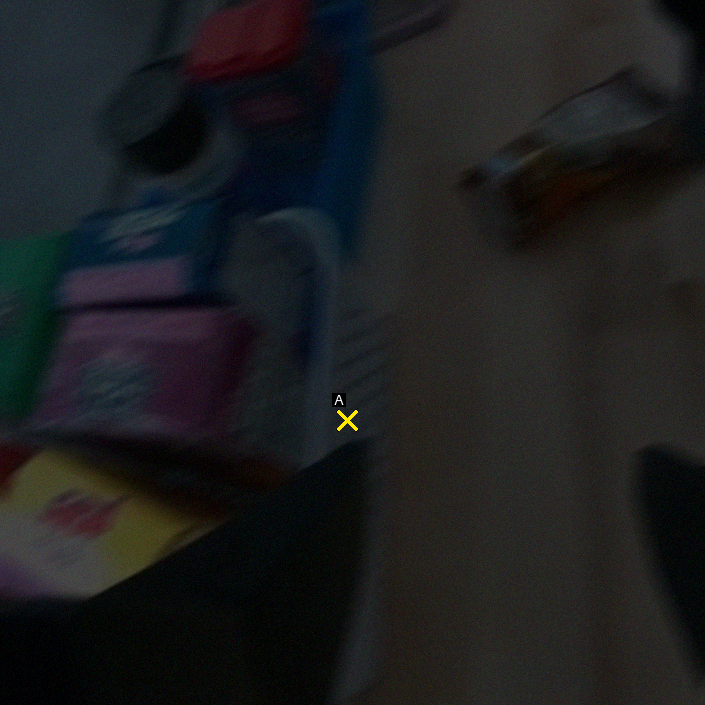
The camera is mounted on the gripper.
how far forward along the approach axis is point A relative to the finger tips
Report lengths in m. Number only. 0.125
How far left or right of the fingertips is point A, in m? left by 0.049
